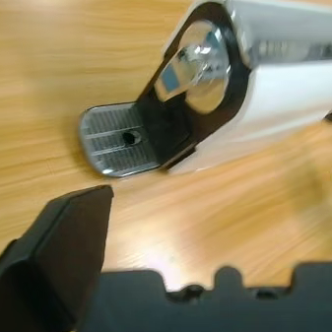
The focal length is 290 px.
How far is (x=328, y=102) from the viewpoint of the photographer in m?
0.298

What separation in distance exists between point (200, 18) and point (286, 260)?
38.5cm

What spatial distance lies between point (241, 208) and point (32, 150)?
11.24 inches

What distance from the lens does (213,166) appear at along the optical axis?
0.434 metres

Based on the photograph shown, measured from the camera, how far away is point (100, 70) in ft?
1.331

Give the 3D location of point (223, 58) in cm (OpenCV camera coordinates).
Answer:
(4.4, -8.1, 23.1)

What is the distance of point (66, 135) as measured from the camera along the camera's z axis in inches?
14.23

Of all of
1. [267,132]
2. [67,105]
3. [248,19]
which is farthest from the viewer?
[67,105]

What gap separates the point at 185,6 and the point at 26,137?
328mm

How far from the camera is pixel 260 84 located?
0.222 metres

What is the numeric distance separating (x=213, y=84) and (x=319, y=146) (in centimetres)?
44.3

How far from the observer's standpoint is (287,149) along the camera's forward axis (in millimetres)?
530

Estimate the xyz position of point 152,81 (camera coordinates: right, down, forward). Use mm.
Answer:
(-13, -90, 339)

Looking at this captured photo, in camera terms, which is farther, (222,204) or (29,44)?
(222,204)

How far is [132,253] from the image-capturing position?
0.350 m

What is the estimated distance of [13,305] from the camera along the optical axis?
0.075 meters

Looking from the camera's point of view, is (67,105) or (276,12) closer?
(276,12)

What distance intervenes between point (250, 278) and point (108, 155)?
0.269 metres

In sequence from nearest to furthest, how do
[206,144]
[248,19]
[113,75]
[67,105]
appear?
[248,19], [206,144], [67,105], [113,75]

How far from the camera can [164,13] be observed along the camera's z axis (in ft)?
1.578

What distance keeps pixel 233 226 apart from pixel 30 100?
11.68 inches

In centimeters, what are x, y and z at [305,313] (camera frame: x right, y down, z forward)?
(2.3, 2.4, 4.2)

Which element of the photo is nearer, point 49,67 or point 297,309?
point 297,309
